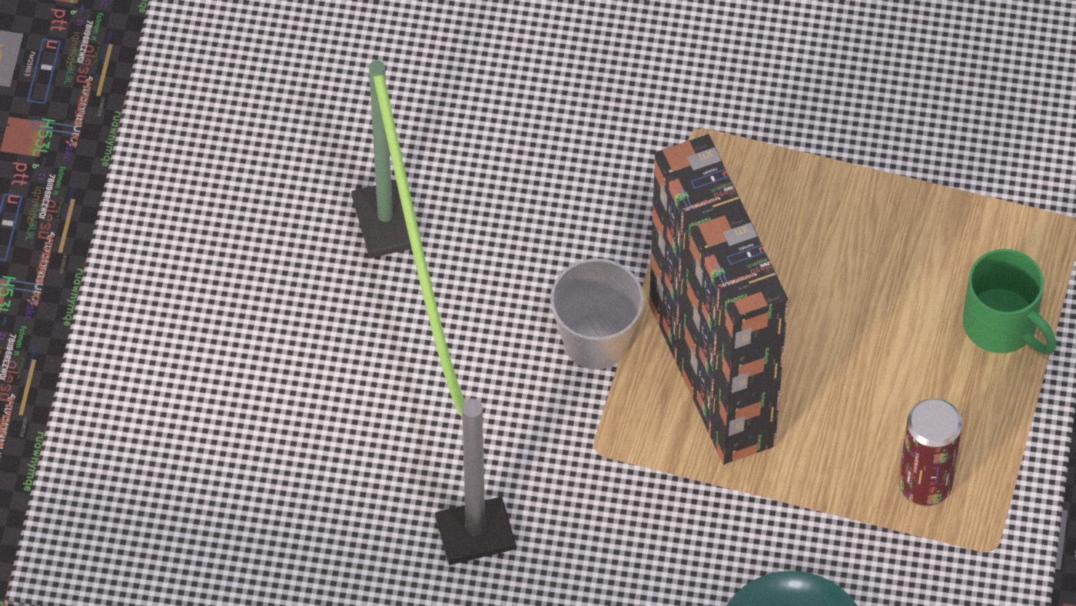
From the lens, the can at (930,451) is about 15 ft away.
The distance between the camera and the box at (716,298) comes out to 15 ft.
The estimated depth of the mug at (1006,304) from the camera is 16 ft.
